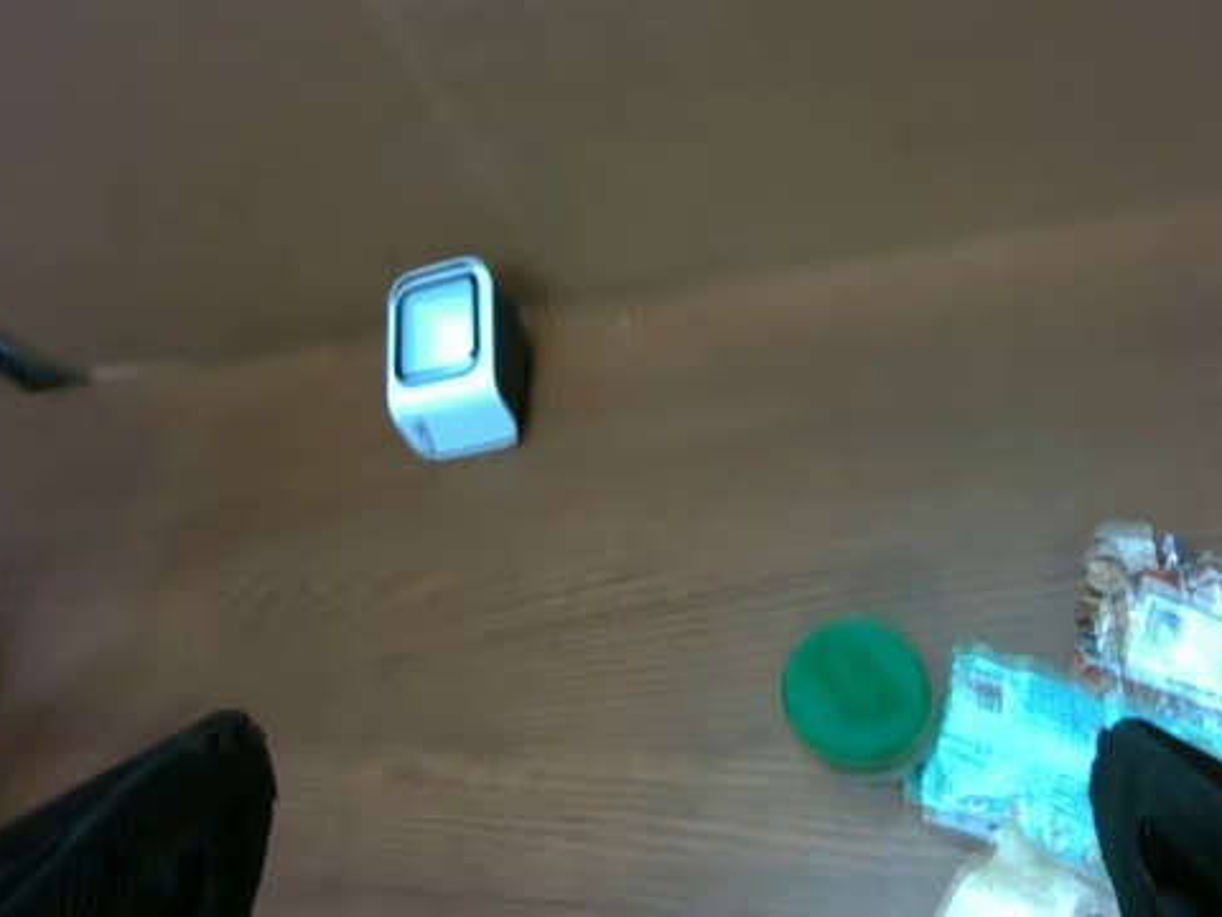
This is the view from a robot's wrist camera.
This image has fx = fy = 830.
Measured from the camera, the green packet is 35.7 cm away.
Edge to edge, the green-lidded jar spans 6.6 cm.
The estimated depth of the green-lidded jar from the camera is 36.6 cm.
